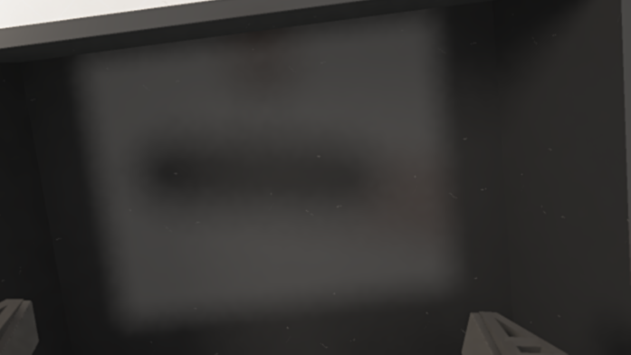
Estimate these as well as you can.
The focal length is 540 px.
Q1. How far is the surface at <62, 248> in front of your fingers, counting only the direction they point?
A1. 9.6 centimeters

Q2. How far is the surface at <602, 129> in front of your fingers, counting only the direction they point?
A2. 4.4 centimeters

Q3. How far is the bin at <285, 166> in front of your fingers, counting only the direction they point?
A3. 10.6 centimeters

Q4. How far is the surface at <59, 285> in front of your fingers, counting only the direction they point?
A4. 9.0 centimeters

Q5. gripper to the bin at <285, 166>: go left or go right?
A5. right

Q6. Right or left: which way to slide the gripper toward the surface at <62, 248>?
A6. left

